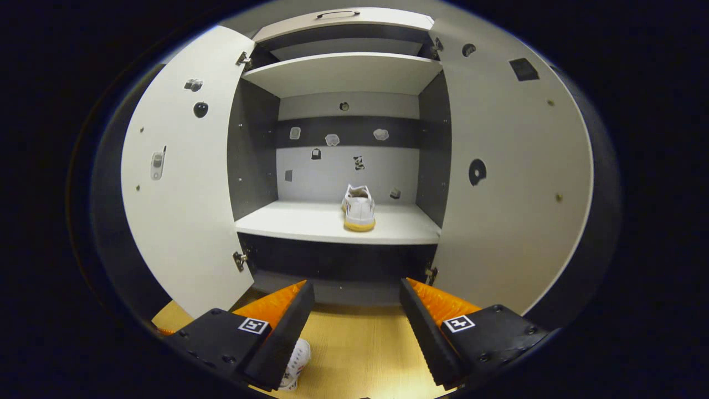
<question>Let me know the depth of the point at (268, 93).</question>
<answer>Approximately 16.7 inches</answer>
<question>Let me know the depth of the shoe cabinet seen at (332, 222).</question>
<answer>Approximately 15.3 inches</answer>
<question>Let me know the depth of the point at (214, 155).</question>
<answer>Approximately 10.5 inches</answer>
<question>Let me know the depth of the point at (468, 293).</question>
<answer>Approximately 6.9 inches</answer>
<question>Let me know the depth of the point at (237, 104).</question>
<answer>Approximately 11.7 inches</answer>
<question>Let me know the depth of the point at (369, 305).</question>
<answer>Approximately 13.8 inches</answer>
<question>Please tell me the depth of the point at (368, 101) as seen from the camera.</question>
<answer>Approximately 19.5 inches</answer>
